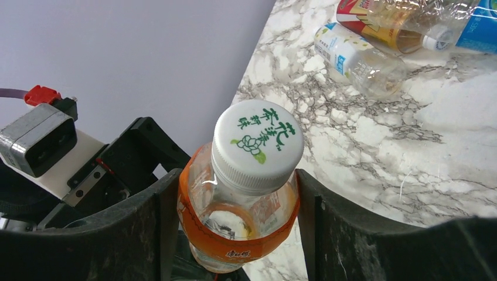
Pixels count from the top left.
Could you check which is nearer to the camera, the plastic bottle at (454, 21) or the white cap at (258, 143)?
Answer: The white cap
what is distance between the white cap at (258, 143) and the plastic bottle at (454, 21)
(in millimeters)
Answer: 328 mm
